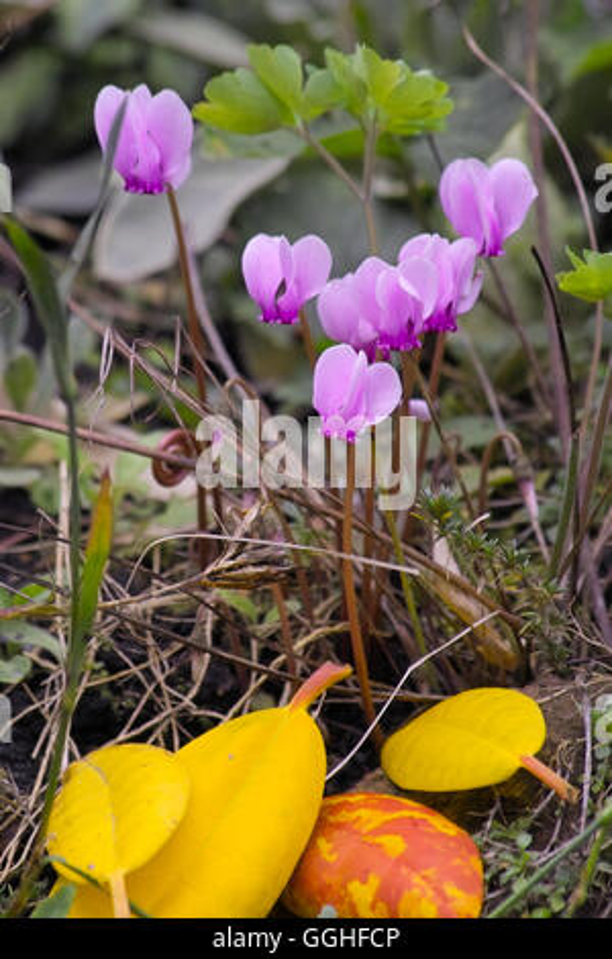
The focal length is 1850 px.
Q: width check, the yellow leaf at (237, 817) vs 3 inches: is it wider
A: no
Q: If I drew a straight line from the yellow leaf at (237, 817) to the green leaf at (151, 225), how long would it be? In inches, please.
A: 12.2
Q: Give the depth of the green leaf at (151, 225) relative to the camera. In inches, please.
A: 24.5
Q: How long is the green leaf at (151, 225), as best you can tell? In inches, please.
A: 2.9
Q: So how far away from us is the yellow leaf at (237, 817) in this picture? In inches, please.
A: 13.9
